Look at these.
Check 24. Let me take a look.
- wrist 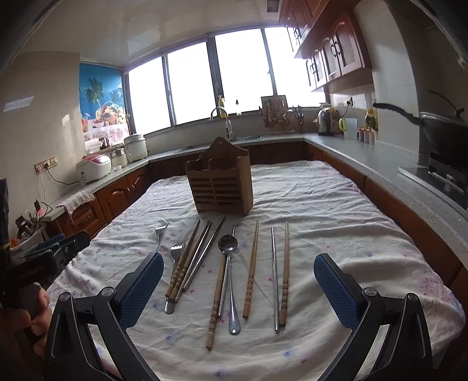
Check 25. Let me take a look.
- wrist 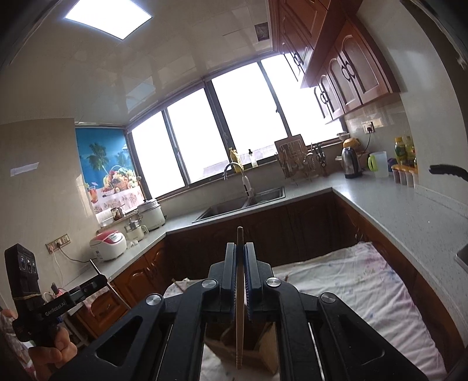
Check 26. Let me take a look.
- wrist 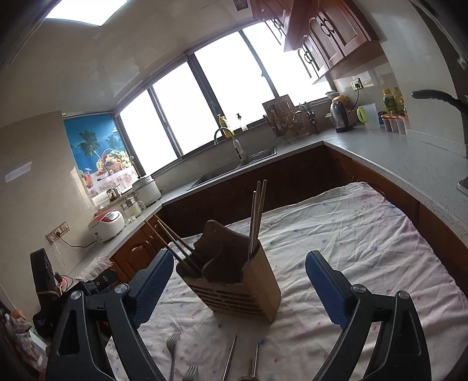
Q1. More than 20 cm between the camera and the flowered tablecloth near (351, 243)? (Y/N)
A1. Y

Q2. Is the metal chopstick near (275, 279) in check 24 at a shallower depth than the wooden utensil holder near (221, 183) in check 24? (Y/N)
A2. Y

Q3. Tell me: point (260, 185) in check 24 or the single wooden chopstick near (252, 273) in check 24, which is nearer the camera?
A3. Going with the single wooden chopstick near (252, 273) in check 24.

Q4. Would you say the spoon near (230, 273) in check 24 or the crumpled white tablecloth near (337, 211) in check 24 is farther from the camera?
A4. The more distant is the crumpled white tablecloth.

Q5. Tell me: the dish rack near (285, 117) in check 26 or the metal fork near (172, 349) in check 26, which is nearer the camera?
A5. Should be the metal fork.

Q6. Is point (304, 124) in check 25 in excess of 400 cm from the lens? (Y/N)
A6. N

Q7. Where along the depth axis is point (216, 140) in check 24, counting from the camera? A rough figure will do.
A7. Roughly 42 cm.

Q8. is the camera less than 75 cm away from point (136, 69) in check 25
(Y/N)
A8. N

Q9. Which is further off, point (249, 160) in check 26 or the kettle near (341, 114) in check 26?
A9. Point (249, 160) in check 26, I'd say.

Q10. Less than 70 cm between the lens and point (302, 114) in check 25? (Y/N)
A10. N

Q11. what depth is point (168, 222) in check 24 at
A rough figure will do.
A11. Close to 42 cm.

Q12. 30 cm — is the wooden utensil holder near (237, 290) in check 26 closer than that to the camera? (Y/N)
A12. Y

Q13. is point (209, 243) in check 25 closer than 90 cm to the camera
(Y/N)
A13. N

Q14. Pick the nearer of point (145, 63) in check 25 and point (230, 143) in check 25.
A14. point (145, 63) in check 25

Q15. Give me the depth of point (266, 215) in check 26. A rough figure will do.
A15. Around 55 cm.

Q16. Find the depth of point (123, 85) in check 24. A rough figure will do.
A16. 167 cm.

